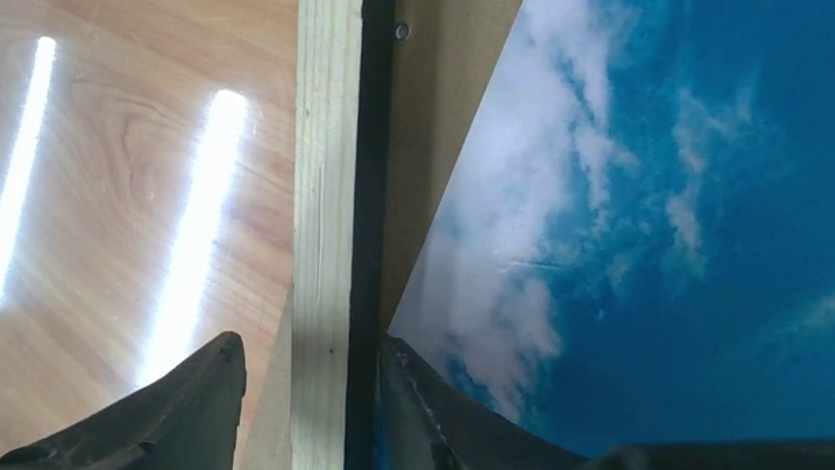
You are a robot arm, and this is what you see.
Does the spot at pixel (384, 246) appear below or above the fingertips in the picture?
Above
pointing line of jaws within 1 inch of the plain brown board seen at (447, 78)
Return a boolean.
False
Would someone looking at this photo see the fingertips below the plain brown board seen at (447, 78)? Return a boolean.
True
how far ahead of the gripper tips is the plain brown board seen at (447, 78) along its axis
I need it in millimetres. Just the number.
37
